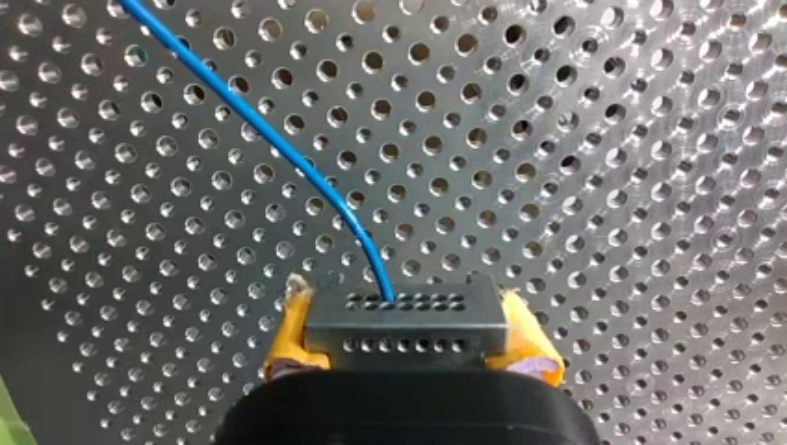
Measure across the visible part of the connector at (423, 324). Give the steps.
Physical size ~ 4.3 cm
Edge pixels: (305, 332), (503, 320)
Apparent size = sqrt((503 - 305)**2 + (332 - 320)**2) = 198 px
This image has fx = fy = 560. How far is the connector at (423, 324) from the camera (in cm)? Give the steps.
Depth = focal length * physical size / apparent size = 560 * 4.3 / 198 = 12.2 cm
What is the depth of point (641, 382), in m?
0.308
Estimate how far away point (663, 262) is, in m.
0.278
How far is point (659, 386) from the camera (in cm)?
30.5
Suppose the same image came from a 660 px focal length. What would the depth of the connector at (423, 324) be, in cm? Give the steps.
Depth = focal length * physical size / apparent size = 660 * 4.3 / 198 = 14.3 cm
